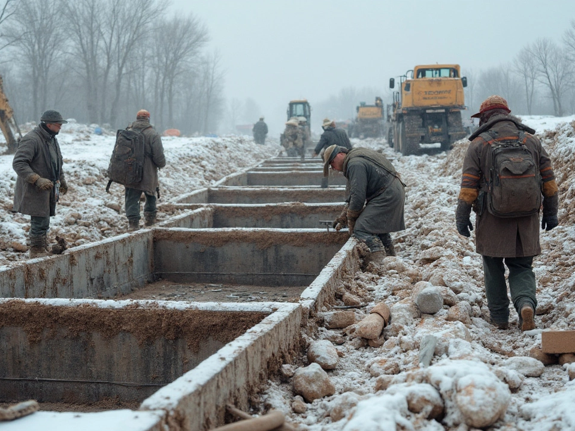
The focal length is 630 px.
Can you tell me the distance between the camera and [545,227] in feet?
14.9

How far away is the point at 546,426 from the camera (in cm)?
268

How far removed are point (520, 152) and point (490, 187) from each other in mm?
290

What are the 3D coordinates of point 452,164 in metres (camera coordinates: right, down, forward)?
(3.51, -1.08, 13.57)

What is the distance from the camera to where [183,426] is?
2.56 m

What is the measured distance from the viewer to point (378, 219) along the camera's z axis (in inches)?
265

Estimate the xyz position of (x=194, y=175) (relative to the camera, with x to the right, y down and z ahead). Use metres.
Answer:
(-2.28, -0.97, 15.37)

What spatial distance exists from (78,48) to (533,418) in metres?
45.6

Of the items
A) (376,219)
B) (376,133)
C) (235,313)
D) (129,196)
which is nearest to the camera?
(235,313)

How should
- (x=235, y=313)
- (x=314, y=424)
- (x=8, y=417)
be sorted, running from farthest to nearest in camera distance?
(x=235, y=313) > (x=314, y=424) > (x=8, y=417)

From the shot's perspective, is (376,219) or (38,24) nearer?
(376,219)

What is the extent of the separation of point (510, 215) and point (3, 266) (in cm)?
397

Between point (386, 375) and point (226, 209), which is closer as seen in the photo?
point (386, 375)

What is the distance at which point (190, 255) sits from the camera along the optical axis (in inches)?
294

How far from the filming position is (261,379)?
3.42m

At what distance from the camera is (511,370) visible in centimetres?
326

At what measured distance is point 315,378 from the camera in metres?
3.41

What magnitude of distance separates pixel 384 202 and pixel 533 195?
269 cm

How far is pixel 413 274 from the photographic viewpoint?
5.67 meters

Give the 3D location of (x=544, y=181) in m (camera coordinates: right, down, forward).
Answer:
(1.76, -0.23, 4.40)

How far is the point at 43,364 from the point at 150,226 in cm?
402

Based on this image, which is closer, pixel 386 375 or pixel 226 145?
pixel 386 375

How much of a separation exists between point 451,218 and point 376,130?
33.6 meters
